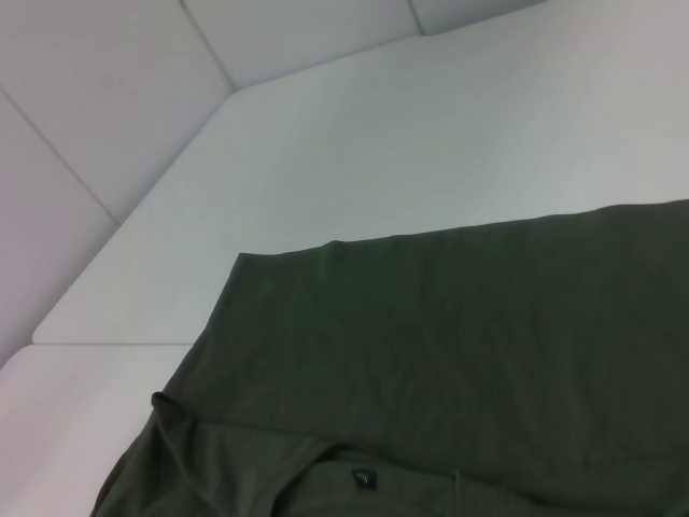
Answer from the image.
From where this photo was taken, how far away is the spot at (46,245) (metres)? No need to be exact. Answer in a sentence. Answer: The spot at (46,245) sits 0.95 m from the camera.
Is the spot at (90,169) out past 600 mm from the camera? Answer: yes
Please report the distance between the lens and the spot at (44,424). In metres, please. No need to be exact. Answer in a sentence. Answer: In camera coordinates, the spot at (44,424) has a depth of 0.71 m.
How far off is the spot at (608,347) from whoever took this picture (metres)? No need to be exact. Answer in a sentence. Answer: Looking through the camera, the spot at (608,347) is about 0.43 m away.
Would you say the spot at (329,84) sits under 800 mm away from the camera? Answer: no
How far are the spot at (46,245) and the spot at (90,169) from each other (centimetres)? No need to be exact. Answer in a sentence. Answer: The Euclidean distance from the spot at (46,245) to the spot at (90,169) measures 14 cm.
